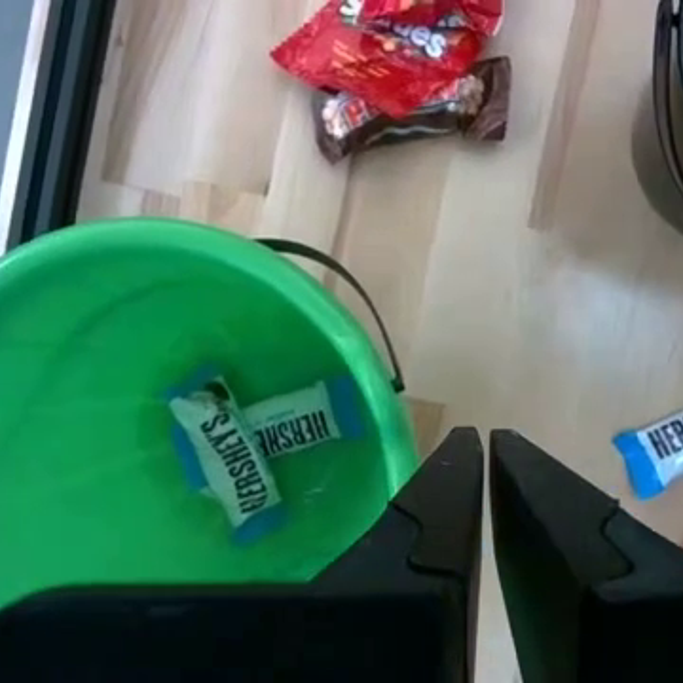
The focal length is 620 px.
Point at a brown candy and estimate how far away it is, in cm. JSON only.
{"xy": [465, 110], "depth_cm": 28.8}
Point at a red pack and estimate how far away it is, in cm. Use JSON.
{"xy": [389, 63], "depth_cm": 29.1}
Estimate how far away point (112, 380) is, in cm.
26.8
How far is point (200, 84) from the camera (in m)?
0.31
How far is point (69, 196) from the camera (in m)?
0.31
